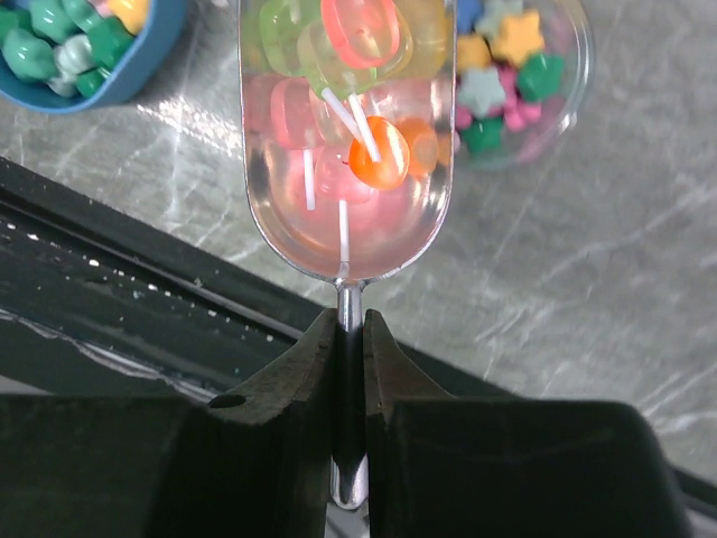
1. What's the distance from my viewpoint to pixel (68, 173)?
About 259 millimeters.
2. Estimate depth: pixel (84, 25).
208 millimeters, roughly.
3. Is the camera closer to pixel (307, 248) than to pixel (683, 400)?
yep
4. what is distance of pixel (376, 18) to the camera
Looks like 109 millimeters.
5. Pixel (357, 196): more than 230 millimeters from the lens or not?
nope
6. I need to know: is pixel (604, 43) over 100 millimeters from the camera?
yep
